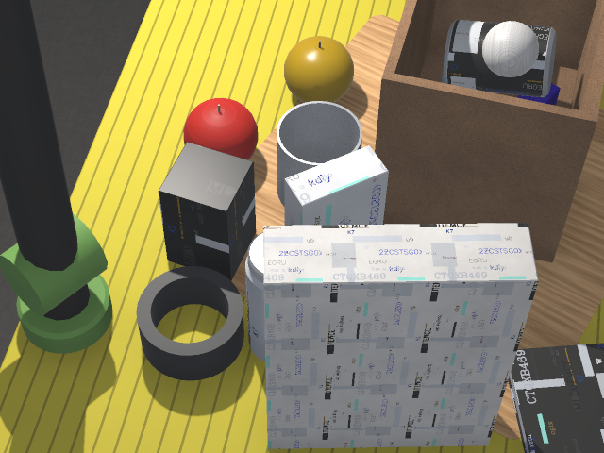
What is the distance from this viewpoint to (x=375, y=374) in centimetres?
98.3

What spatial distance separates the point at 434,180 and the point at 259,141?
243 millimetres

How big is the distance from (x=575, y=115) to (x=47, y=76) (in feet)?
4.73

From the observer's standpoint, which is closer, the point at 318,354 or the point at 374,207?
the point at 318,354

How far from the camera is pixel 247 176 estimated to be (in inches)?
45.13

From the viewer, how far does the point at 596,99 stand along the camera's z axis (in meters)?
1.07

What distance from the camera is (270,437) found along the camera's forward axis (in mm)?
1072

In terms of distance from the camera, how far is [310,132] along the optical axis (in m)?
1.27

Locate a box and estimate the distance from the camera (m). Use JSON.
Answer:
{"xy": [392, 331], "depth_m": 0.930}

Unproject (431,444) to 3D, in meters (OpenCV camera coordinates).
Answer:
(0.122, 0.205, 1.091)

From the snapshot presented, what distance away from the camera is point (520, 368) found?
44.35 inches

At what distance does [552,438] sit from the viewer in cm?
108.2

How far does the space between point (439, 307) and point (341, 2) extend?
664mm

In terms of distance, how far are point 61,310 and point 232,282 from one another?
0.18 metres

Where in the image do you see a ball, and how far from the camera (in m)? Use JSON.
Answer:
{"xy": [510, 49], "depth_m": 1.151}

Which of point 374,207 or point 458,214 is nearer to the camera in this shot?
point 374,207

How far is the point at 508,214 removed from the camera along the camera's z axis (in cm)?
118.4

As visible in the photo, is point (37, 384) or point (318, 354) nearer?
point (318, 354)

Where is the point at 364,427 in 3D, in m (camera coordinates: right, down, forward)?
(0.057, 0.183, 1.060)
